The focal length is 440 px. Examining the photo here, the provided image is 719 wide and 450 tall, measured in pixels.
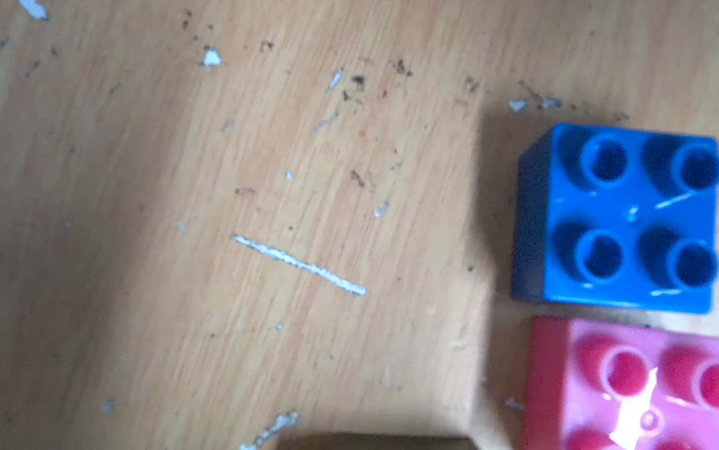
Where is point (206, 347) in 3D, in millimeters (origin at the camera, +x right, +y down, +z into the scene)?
(-32, 25, 91)

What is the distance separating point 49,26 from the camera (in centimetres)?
10.0

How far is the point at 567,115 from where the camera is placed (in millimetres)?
99

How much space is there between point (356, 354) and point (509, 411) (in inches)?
1.35

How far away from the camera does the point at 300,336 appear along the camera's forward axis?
92 mm

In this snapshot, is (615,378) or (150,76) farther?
(150,76)

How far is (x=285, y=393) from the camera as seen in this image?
0.296ft

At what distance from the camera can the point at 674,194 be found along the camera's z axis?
7.6 cm

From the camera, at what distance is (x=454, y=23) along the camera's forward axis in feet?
0.33

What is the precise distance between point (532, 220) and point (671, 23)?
0.06 m

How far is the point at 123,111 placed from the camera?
0.321ft

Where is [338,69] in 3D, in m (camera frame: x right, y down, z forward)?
(-0.004, -0.031, 0.100)

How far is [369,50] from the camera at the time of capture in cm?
10.1

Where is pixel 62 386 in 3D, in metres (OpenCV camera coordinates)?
(-0.063, 0.032, 0.090)

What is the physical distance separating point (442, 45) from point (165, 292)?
0.08 m

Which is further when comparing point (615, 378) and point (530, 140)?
point (530, 140)

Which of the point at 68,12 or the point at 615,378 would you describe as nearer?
the point at 615,378

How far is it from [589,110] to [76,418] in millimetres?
127

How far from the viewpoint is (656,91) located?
101 mm

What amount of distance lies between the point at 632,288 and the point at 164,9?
0.11 m

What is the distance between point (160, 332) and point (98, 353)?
14 millimetres
